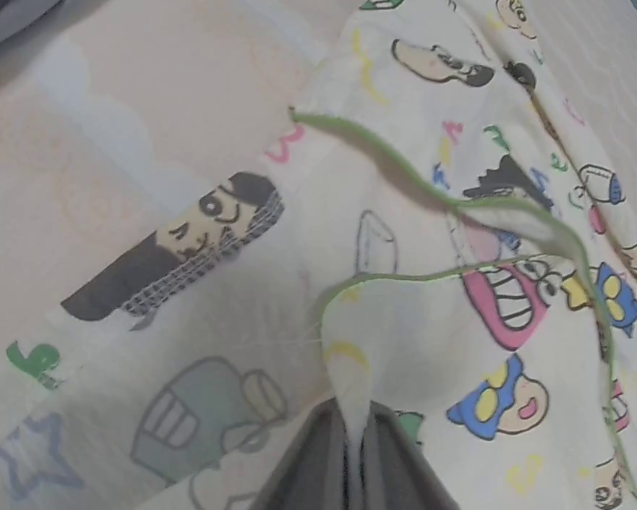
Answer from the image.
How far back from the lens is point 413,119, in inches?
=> 5.1 in
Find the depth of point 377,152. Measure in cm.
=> 12.8 cm
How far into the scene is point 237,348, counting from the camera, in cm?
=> 9.8 cm
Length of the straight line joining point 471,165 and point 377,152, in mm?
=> 43 mm
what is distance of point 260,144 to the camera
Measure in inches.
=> 4.4 in
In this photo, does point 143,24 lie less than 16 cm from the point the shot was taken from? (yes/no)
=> yes
